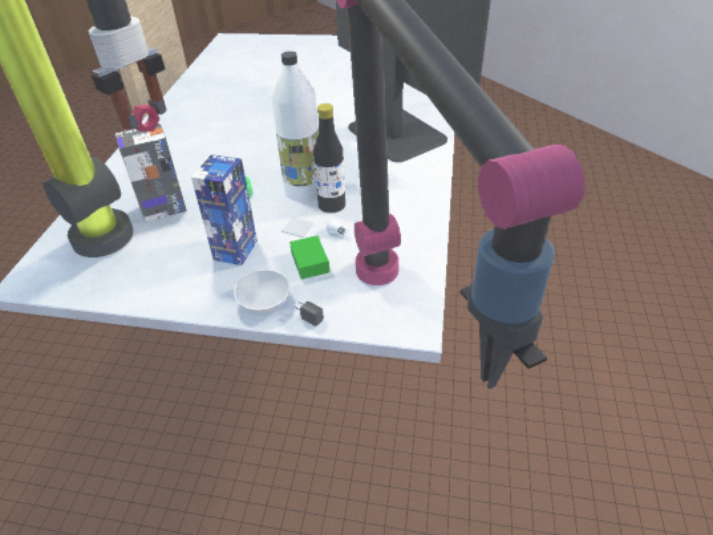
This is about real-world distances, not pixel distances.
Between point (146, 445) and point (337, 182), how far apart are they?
1.097 m

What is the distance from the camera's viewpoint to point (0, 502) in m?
1.582

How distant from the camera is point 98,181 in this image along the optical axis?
1.031m

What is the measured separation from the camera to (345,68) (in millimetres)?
1696

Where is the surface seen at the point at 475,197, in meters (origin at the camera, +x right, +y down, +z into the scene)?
(0.541, -0.323, 2.562)

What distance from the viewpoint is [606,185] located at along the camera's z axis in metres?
2.599

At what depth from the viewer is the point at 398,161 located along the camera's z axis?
130.7 cm

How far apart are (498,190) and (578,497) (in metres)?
1.377

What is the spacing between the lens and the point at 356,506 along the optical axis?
1.563m

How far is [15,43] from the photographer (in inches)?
32.66

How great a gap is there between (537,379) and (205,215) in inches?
50.74

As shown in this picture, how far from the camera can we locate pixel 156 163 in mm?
1099

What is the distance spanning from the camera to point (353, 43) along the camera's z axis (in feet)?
2.539

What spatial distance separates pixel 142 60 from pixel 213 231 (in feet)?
1.258

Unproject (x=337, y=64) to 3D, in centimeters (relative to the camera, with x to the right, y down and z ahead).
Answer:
(-5.8, -63.3, 171.9)

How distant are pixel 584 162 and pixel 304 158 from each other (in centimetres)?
201.9

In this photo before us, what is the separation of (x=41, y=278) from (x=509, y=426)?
1.343 metres

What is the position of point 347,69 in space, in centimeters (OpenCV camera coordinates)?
(-2.9, -60.5, 168.8)
